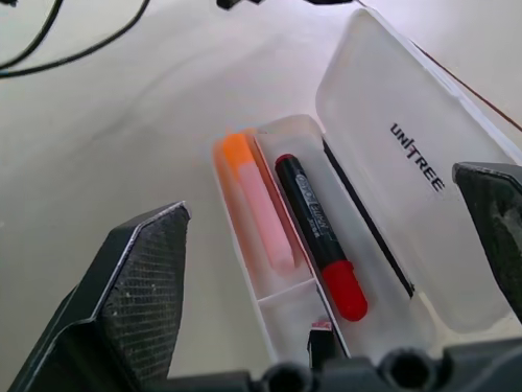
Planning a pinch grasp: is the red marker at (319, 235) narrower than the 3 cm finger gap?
yes
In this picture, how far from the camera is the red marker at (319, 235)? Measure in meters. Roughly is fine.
0.25 m
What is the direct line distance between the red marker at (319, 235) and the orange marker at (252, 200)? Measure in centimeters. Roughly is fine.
5 cm
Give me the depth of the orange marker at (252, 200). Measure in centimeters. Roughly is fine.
26 cm
